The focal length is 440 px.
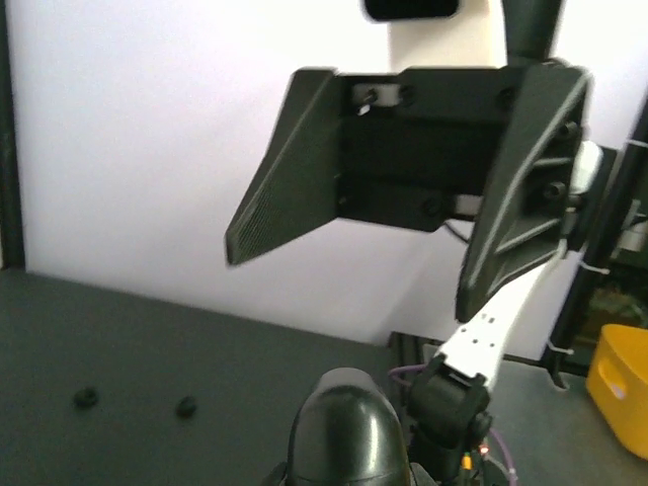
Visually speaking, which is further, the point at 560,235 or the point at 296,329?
the point at 296,329

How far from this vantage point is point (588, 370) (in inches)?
30.38

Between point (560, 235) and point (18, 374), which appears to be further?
point (18, 374)

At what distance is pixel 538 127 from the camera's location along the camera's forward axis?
13.4 cm

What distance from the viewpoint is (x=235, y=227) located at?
150 millimetres

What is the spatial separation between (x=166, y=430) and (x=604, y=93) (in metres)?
0.764

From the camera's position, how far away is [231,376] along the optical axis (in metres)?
0.635

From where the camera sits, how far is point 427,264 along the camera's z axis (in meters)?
0.769

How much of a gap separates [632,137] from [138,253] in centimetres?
85.5

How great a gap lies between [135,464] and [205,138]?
0.492 metres

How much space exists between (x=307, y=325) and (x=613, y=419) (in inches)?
20.52

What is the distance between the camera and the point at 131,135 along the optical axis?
0.763m

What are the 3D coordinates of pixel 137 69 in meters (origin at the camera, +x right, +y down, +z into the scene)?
(-0.299, -0.279, 0.724)

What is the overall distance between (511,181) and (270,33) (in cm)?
64.5

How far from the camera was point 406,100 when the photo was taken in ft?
0.592

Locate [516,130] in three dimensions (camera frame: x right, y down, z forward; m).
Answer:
(0.061, -0.035, 0.135)

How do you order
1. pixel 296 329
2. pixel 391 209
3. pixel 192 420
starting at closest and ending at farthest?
pixel 391 209 < pixel 192 420 < pixel 296 329

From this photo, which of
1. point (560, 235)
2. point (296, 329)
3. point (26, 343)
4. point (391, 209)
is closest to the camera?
point (560, 235)

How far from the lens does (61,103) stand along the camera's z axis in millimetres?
760

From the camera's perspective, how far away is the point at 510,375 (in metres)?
0.744

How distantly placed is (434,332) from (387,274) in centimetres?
14.6

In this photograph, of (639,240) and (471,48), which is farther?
(639,240)

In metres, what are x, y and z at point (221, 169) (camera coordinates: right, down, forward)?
(-0.173, -0.125, 0.761)
